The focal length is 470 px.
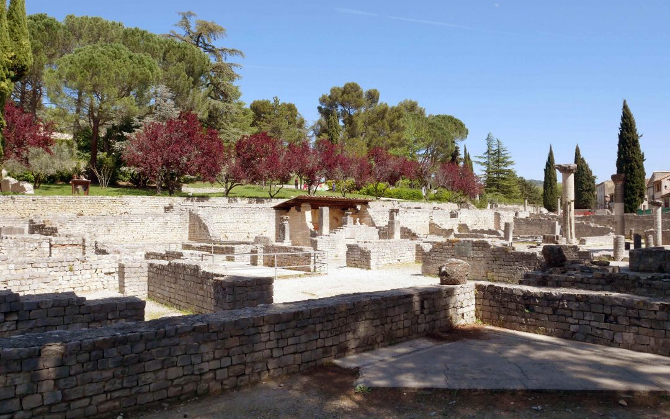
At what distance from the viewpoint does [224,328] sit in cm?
601

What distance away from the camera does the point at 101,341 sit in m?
5.13

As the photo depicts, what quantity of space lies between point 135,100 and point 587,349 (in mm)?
40398

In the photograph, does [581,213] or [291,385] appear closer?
[291,385]

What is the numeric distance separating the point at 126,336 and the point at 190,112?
37.8 m

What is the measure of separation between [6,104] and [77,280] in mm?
26780

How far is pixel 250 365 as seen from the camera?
245 inches

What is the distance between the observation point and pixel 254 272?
57.8 ft

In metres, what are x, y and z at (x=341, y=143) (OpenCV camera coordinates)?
(0.93, -9.51, 67.62)

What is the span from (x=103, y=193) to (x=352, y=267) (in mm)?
22980

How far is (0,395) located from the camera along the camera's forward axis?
4.57 m

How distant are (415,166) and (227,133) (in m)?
24.1

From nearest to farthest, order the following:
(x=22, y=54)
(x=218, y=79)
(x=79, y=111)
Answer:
(x=22, y=54), (x=79, y=111), (x=218, y=79)

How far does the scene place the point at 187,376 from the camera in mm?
5691

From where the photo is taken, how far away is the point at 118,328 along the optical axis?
5.61m

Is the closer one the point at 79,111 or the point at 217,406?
the point at 217,406

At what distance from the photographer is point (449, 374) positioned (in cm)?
650

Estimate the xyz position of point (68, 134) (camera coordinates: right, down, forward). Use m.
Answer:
(-23.31, -6.57, 41.31)

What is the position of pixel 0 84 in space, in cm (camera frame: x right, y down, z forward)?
(-1677, -626, 2370)

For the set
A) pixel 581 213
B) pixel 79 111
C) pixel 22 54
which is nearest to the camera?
pixel 22 54

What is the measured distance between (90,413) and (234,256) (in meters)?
16.1

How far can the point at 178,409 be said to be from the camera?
5410mm

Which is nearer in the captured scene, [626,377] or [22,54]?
[626,377]
